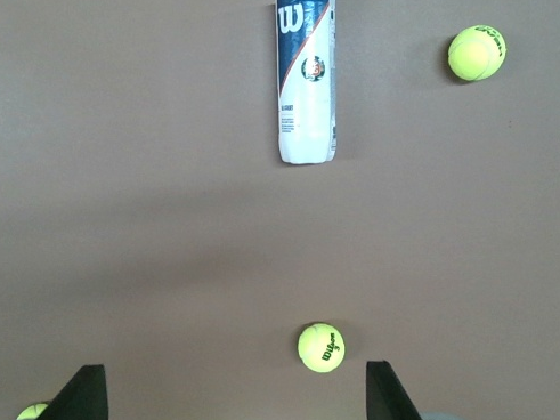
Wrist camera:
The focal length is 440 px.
The spot at (488, 321) — depth (cm)?
66.8

Where along the depth axis is the tennis can seen at (307, 74), counting from the camera (cm)?
54.0

Please report how much more distance separates the camera from the spot at (324, 251) than from the spot at (331, 79). Answer in cm.
8.6

Depth of the spot at (134, 281) from the viewer (cm)?
64.9

What depth does the camera see the spot at (373, 345) at (cm)?
67.5

The spot at (38, 305) — depth (cm)?
65.6

